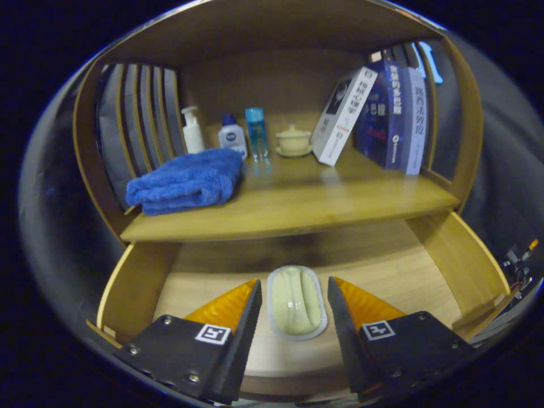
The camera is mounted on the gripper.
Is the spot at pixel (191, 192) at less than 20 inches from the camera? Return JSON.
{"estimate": true}

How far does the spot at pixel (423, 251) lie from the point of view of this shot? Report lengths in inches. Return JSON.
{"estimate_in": 9.8}

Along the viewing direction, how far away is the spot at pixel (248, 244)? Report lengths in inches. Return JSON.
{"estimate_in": 13.5}

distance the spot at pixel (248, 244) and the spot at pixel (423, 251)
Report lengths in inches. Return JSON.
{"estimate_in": 13.3}

